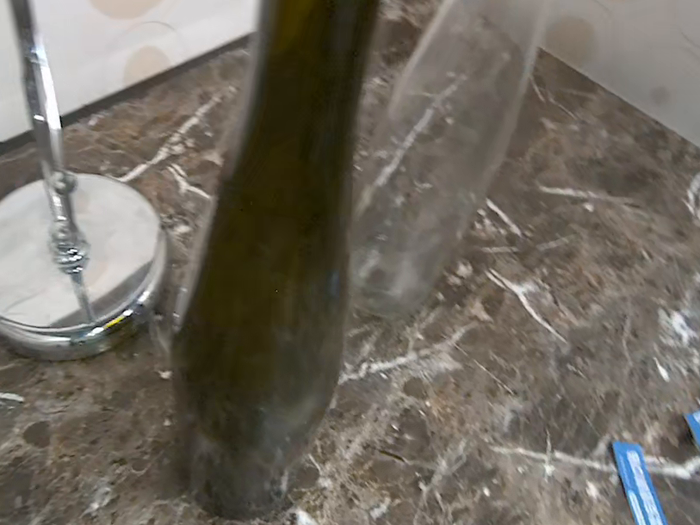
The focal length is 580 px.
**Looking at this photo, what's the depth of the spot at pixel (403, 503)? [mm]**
approximately 368 mm

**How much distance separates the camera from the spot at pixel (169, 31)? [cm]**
approximately 55.1 cm

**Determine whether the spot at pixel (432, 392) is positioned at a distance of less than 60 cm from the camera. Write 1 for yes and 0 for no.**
1

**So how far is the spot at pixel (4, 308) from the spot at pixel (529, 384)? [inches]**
approximately 14.2 in

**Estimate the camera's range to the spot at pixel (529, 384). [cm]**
approximately 43.6 cm

